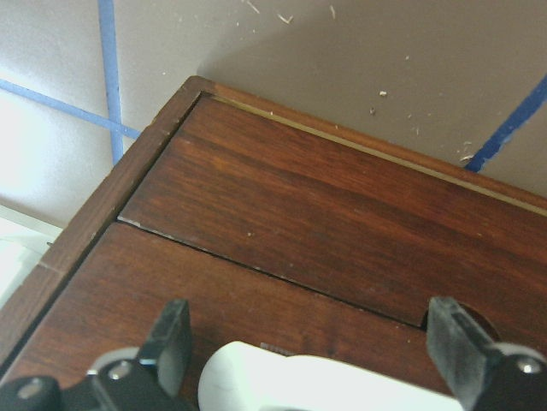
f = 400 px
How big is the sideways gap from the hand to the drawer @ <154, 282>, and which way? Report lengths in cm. Left 6.1 cm
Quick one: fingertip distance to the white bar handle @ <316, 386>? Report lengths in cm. 3.1 cm
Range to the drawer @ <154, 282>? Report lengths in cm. 15.8 cm
